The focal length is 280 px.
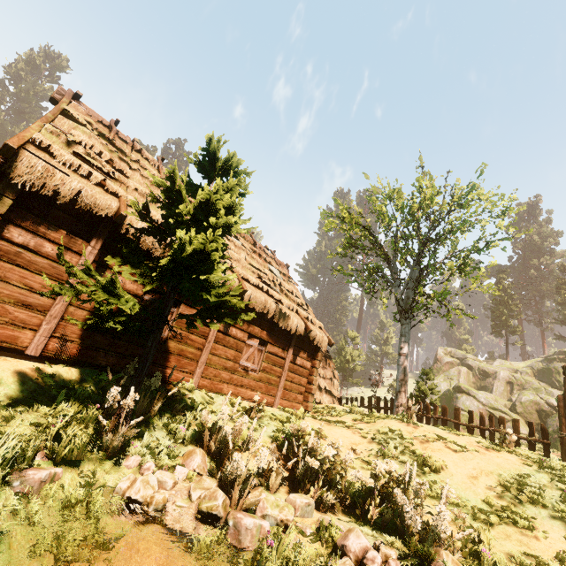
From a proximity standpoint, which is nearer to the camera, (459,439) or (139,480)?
(139,480)

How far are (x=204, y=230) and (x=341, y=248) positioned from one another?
2074cm

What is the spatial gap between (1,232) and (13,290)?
1.15 m

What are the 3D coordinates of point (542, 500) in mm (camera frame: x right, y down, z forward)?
(6001, 5040, 6543)

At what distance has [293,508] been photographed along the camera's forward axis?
13.9ft

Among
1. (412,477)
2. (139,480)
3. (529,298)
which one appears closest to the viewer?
(139,480)

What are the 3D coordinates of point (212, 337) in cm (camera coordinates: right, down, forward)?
(-223, 173, 898)

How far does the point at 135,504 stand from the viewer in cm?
367

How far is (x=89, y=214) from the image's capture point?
6641 mm

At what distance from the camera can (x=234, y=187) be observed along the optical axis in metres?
5.63

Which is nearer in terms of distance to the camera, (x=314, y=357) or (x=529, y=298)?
(x=314, y=357)

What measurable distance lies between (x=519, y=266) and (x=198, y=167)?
77.5 meters

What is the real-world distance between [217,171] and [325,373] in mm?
11784

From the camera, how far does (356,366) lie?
4628 cm

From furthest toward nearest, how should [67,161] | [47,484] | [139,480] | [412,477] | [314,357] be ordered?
[314,357] > [67,161] > [412,477] > [139,480] > [47,484]

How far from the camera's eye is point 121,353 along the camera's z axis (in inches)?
278

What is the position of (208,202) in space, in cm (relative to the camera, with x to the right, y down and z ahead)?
(-135, -146, 510)

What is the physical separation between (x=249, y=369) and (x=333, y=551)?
6648 millimetres

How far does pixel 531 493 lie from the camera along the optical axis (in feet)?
22.0

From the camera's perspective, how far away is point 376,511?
5.07m

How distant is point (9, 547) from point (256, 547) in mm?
2576

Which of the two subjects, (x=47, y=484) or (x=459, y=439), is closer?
(x=47, y=484)

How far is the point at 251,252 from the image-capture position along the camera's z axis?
13391 millimetres
